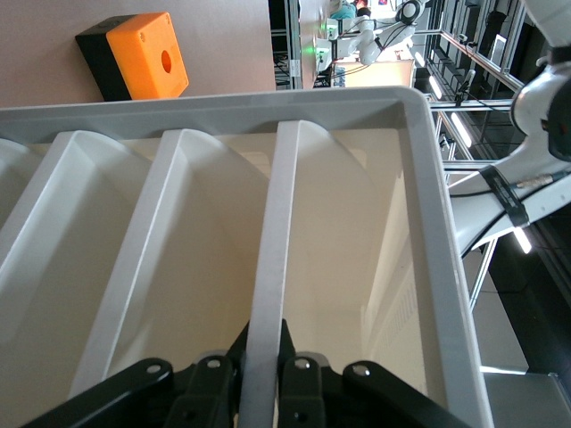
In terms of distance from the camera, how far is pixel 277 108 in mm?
188

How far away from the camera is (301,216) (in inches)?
9.52

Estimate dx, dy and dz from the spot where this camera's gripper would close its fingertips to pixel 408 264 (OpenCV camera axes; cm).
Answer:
(7.2, -3.8, 1.4)

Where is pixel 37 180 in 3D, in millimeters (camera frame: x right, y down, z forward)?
(-135, -20, 185)

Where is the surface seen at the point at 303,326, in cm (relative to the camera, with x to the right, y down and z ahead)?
(1.7, 12.1, 38.4)

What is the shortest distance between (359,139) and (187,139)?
98 millimetres

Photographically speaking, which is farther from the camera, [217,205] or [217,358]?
[217,205]

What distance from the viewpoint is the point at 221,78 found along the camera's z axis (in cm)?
66.8

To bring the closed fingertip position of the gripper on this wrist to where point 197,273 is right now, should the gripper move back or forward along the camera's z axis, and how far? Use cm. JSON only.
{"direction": "forward", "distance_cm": 4.1}

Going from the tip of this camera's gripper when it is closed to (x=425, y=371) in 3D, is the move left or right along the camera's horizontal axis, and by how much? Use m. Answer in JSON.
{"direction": "right", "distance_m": 0.060}

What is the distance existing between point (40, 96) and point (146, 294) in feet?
0.739

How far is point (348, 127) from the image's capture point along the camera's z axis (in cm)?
19.5

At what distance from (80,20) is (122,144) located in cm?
19.1

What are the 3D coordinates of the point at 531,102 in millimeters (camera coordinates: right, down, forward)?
(324, -153, 457)

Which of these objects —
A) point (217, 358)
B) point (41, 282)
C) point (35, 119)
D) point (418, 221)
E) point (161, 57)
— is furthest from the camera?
point (161, 57)

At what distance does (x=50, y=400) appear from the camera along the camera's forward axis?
181 millimetres

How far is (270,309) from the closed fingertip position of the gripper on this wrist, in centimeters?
4.1

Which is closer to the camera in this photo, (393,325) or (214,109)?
(214,109)

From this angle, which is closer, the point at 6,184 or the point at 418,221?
the point at 418,221

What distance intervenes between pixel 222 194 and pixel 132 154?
0.062 meters

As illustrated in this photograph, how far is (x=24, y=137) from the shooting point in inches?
8.52

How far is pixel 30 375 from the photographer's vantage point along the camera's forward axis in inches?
6.88

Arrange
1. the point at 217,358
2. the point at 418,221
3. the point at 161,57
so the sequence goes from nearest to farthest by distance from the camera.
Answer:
the point at 217,358 < the point at 418,221 < the point at 161,57

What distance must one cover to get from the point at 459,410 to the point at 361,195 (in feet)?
0.473

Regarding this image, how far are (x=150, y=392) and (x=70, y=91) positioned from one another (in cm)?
30.4

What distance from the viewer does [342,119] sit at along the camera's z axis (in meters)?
0.191

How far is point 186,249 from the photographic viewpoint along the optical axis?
0.195m
